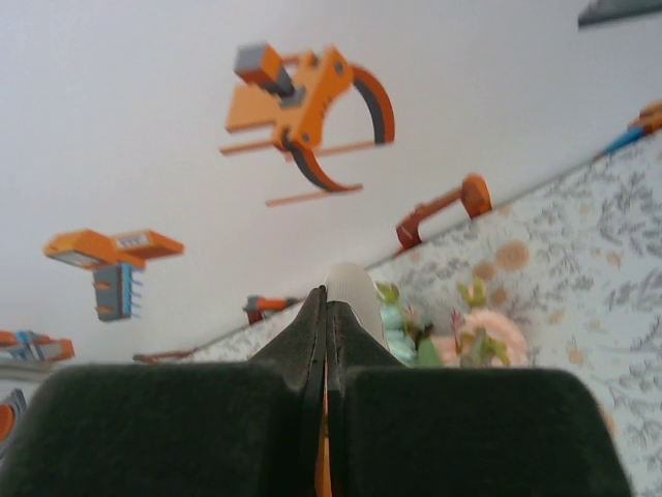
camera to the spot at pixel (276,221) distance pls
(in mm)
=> 531 millimetres.
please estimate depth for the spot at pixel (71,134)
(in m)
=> 0.376 metres.
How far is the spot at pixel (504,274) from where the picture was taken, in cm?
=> 51.3 centimetres.
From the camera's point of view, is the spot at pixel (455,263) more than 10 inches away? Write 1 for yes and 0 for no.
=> 1
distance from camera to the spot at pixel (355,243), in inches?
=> 23.7 inches.
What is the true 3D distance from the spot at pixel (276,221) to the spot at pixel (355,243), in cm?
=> 13.1 centimetres.
